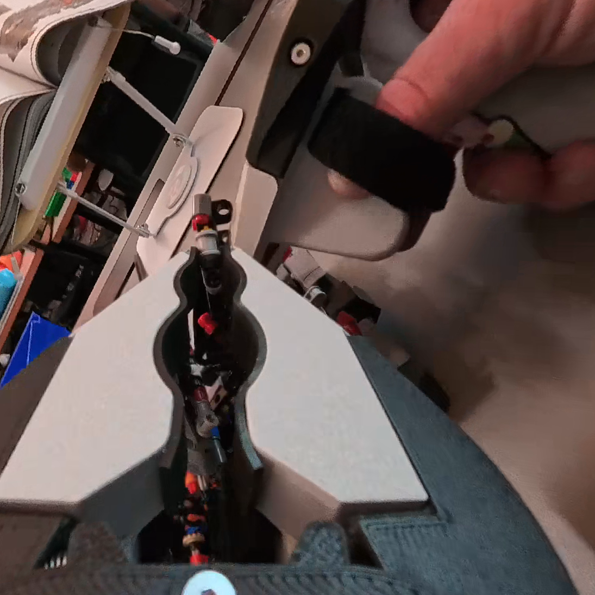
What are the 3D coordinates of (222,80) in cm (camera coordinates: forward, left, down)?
(59.4, 11.3, -30.0)

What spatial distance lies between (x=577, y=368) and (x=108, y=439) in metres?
0.160

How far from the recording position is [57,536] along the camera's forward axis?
54 mm

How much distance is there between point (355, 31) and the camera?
0.471 feet

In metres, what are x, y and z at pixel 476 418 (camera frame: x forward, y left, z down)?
(0.188, -0.065, 0.047)

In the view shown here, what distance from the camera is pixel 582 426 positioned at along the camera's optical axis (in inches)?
6.45

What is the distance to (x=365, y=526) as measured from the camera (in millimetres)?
64

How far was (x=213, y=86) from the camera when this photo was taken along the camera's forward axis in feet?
2.030

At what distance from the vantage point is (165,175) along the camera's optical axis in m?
0.655

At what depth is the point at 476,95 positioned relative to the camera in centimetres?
13.9

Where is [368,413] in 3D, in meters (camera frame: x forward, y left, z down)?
(0.081, -0.011, 0.020)

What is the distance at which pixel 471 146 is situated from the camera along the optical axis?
167mm

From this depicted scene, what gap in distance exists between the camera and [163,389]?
7.8 cm
